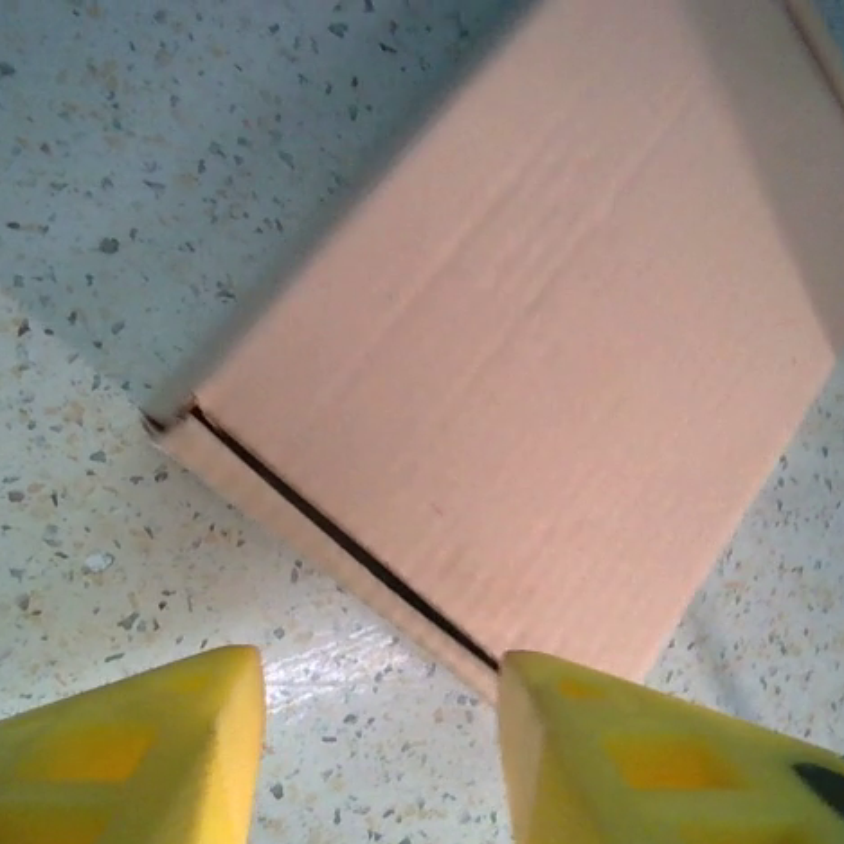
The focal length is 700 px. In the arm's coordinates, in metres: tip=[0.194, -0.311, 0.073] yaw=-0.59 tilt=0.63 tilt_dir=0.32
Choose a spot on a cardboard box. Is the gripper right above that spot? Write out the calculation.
Cardboard box: at (511, 405)
Spot straight below the gripper: (263, 593)
Offset right in the image ≈ 0.032 m
Offset up in the image ≈ 0.039 m
Image right, in the arm's axes = (cos(yaw), sin(yaw)) = (cos(-0.59), sin(-0.59)) = (0.831, -0.556)
Image up, in the arm's axes = (-sin(yaw), cos(yaw)) = (0.556, 0.831)
Move = offset right × image right + offset up × image up = 0.032 × (0.831, -0.556) + 0.039 × (0.556, 0.831) = (0.048, 0.015) m
Goal = tip + move = (0.194, -0.311) + (0.048, 0.015) = (0.242, -0.296) m
Length of the move = √(0.048² + 0.015²) = 0.050 m
Lined up (within 0.02 m)? 0.050 ≥ 0.02, so no
